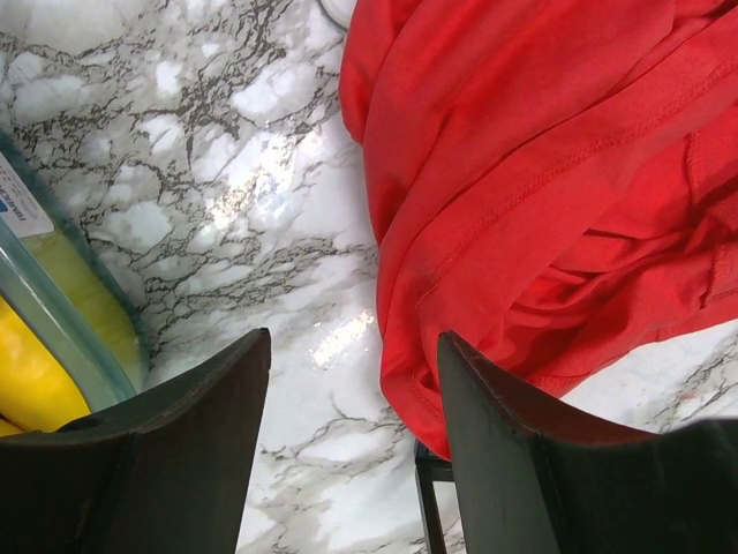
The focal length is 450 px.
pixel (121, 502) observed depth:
6 centimetres
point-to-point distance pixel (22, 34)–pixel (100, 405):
16 centimetres
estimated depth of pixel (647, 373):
26 centimetres
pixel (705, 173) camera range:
20 centimetres
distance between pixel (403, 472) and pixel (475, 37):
24 centimetres
